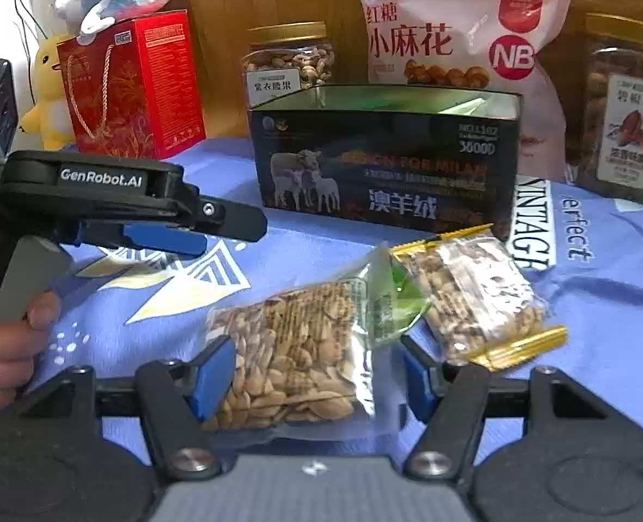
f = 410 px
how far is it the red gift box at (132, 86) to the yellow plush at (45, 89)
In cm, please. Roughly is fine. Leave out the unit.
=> 24
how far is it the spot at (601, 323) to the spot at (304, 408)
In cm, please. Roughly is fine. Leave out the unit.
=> 16
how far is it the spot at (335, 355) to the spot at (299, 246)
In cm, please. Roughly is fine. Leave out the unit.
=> 15
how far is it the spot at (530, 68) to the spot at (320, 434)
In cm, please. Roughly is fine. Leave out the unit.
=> 33
